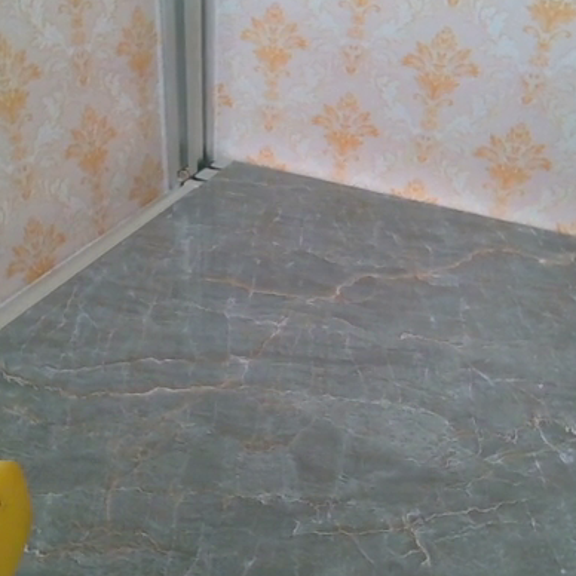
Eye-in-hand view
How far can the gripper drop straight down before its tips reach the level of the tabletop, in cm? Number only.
11.7
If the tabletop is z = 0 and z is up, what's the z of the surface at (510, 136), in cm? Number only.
5.3
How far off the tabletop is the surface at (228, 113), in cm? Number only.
2.7
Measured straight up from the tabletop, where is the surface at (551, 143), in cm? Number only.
5.3
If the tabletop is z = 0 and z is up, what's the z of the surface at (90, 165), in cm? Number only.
1.5
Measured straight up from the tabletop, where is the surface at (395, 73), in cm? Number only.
8.7
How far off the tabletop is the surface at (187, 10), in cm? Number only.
11.6
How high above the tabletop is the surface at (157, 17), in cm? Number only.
11.0
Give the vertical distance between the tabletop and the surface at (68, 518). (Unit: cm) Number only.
0.0
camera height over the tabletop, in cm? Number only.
19.5
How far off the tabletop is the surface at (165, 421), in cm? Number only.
0.0
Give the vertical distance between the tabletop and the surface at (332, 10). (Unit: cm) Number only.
12.7
